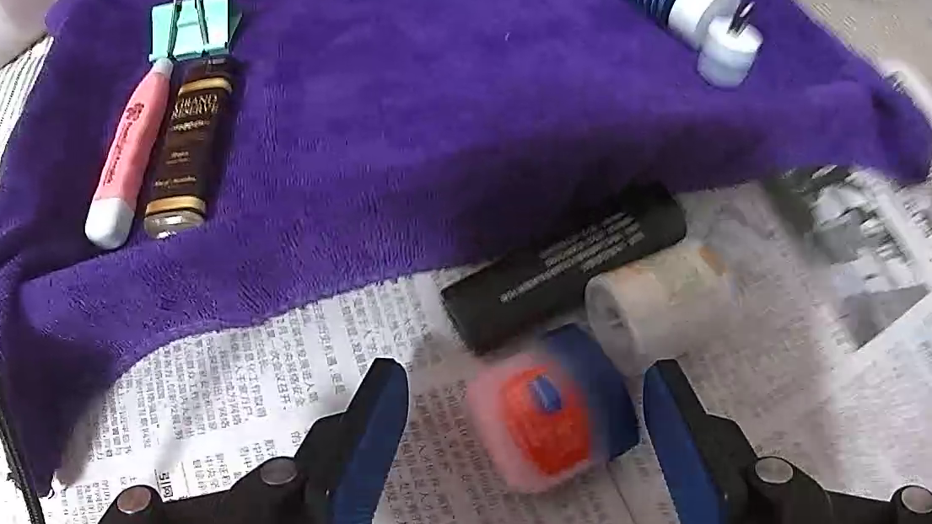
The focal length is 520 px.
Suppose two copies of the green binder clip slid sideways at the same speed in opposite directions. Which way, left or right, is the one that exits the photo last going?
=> right
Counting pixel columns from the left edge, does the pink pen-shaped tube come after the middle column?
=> no
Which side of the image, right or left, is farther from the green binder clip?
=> right
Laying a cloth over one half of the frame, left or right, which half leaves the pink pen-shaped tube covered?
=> left
